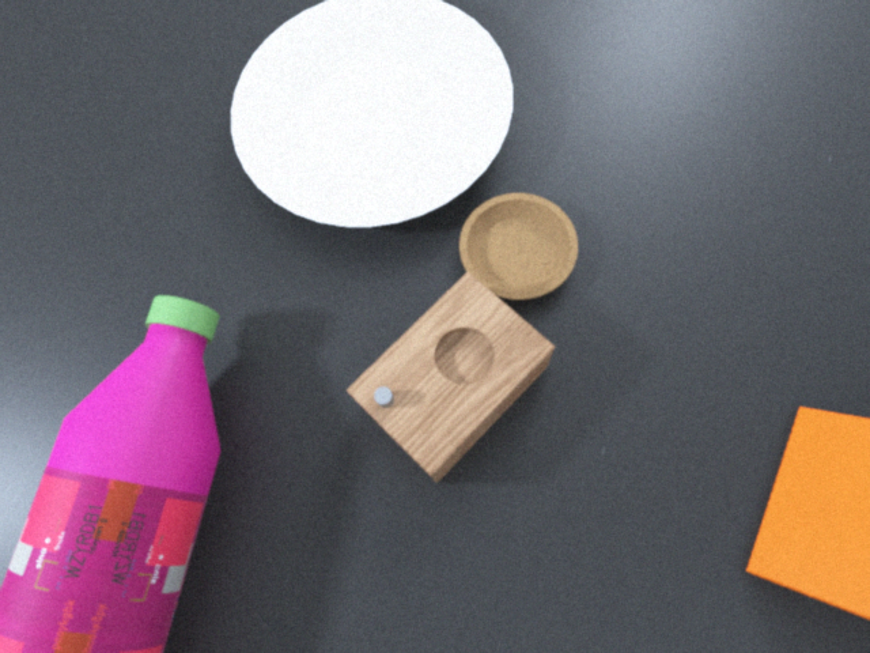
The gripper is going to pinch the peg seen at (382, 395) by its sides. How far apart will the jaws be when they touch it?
0.3 in
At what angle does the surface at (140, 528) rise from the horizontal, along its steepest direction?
46°
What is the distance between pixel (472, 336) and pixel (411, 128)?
5.5 in
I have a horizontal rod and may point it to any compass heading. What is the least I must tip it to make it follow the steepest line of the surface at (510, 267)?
0°
